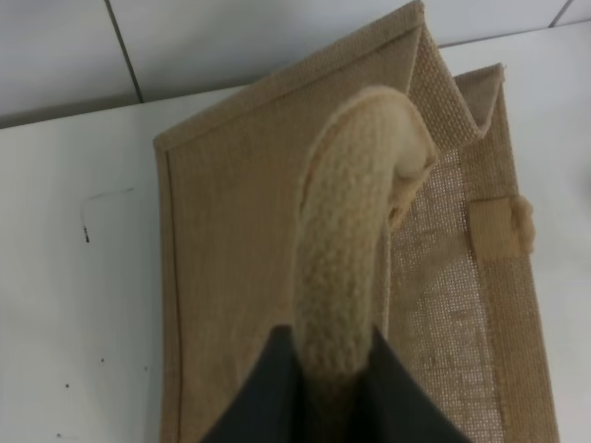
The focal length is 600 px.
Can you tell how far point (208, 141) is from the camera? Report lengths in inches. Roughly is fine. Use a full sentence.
From the lens, point (208, 141) is about 17 inches away.
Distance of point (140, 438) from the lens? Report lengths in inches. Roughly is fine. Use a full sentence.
From where the picture was taken, point (140, 438) is about 19 inches away.
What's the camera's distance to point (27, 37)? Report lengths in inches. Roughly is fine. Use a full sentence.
The estimated depth of point (27, 37) from the camera is 17 inches.
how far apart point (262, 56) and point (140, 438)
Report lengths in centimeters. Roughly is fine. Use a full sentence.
distance from point (262, 56) to point (140, 438) is roughly 33 centimeters
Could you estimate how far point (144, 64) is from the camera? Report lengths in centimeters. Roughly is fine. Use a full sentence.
In this image, the depth of point (144, 64) is roughly 50 centimeters.
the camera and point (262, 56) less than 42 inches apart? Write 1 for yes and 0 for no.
1
